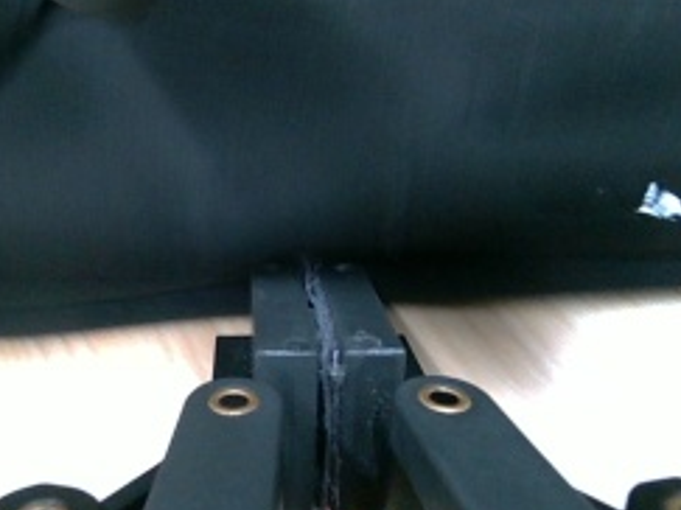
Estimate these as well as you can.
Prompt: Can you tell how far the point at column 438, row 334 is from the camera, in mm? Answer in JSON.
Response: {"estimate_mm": 99}

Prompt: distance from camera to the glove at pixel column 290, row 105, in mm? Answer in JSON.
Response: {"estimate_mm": 114}

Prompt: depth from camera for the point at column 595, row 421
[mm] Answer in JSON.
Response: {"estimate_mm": 110}

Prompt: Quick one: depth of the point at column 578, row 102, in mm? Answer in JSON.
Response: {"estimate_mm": 120}

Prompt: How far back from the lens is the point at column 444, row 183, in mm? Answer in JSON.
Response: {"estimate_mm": 111}

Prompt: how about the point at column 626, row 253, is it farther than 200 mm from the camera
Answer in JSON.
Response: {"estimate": false}

